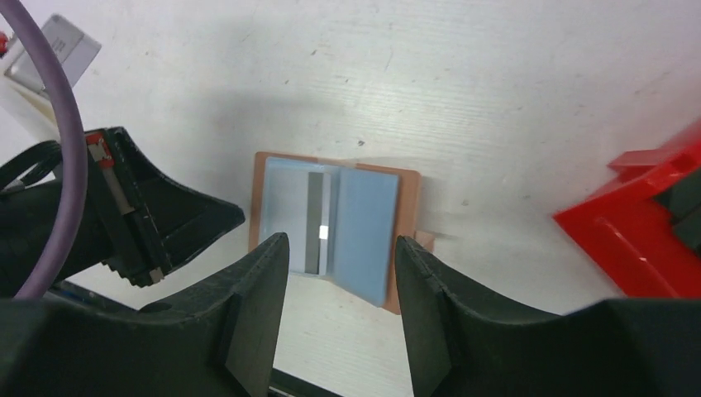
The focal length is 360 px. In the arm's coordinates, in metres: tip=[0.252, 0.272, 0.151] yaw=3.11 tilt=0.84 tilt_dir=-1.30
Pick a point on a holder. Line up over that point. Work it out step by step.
Holder: at (363, 223)
Going straight down, the gripper lands at: (391, 212)
Offset right in the picture ≈ -0.025 m
Offset up in the picture ≈ -0.011 m
Picture right, in the arm's axes = (cos(yaw), sin(yaw)) = (cos(3.11), sin(3.11)) = (-1.000, 0.032)
Picture up, in the arm's axes = (-sin(yaw), cos(yaw)) = (-0.032, -1.000)
Move = offset right × picture right + offset up × picture up = -0.025 × (-1.000, 0.032) + (-0.011) × (-0.032, -1.000) = (0.025, 0.010) m
Goal = tip + move = (0.252, 0.272) + (0.025, 0.010) = (0.277, 0.282) m
Length of the move = √(0.025² + 0.010²) = 0.027 m
Lined up before moving (within 0.02 m)? 0.027 ≥ 0.02, so no
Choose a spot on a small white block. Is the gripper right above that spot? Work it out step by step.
Small white block: at (62, 45)
Going straight down, the gripper lands at: (391, 212)
Offset right in the picture ≈ -0.151 m
Offset up in the picture ≈ 0.094 m
Picture right, in the arm's axes = (cos(yaw), sin(yaw)) = (cos(3.11), sin(3.11)) = (-1.000, 0.032)
Picture up, in the arm's axes = (-sin(yaw), cos(yaw)) = (-0.032, -1.000)
Move = offset right × picture right + offset up × picture up = -0.151 × (-1.000, 0.032) + 0.094 × (-0.032, -1.000) = (0.148, -0.099) m
Goal = tip + move = (0.252, 0.272) + (0.148, -0.099) = (0.400, 0.173) m
Length of the move = √(0.148² + (-0.099)²) = 0.178 m
Lined up (within 0.02 m)? 0.178 ≥ 0.02, so no
